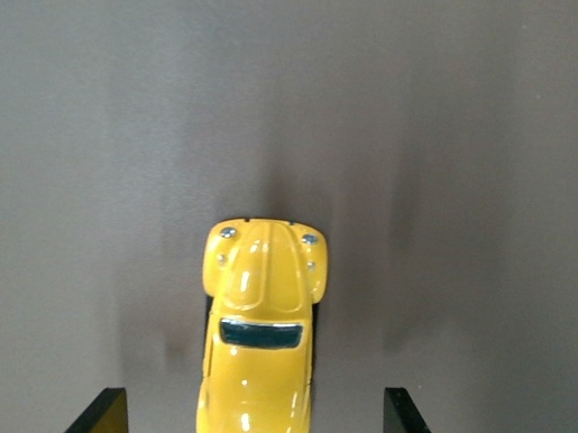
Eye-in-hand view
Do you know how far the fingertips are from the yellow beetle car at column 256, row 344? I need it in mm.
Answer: 27 mm.
